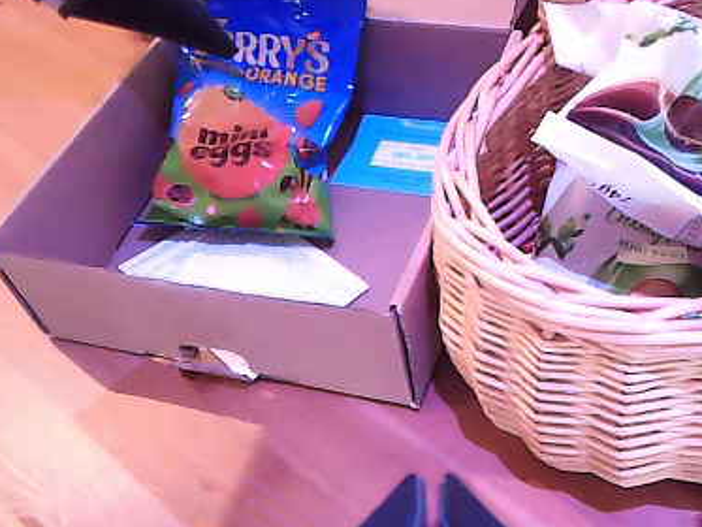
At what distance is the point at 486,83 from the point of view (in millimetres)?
341

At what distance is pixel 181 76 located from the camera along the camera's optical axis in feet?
1.56

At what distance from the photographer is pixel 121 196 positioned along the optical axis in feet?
1.55

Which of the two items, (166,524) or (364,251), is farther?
(364,251)

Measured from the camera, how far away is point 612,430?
283mm

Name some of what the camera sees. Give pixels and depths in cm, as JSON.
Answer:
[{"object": "white card", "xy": [245, 266], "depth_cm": 44.9}]

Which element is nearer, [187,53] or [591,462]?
[591,462]

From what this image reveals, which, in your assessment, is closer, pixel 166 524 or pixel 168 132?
pixel 166 524

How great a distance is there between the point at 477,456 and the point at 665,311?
0.13m

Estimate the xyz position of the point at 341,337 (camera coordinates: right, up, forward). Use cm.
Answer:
(-0.4, -3.0, 34.2)

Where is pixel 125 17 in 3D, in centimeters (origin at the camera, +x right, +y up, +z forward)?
(-11.1, 12.1, 44.2)

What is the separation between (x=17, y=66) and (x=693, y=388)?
526 millimetres

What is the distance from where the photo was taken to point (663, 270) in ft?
0.98

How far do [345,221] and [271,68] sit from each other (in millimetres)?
89

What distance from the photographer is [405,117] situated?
51.3cm

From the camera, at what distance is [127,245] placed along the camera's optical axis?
476 millimetres

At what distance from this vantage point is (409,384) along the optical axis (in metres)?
0.36

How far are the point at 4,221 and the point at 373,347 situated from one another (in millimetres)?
176
